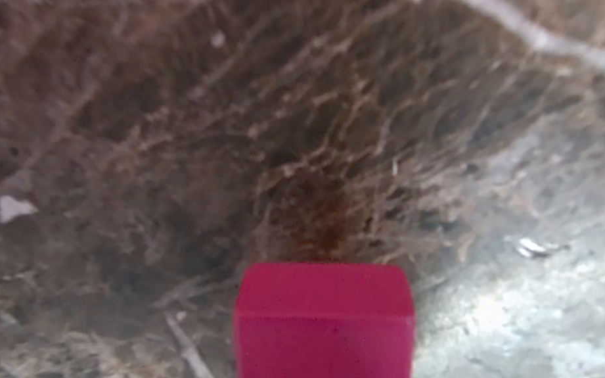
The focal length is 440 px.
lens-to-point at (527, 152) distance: 0.084 meters.
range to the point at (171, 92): 0.089 meters.
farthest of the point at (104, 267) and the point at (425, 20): The point at (104, 267).
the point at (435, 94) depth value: 0.083 meters.
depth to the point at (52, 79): 0.091 meters.
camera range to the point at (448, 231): 0.091 meters.
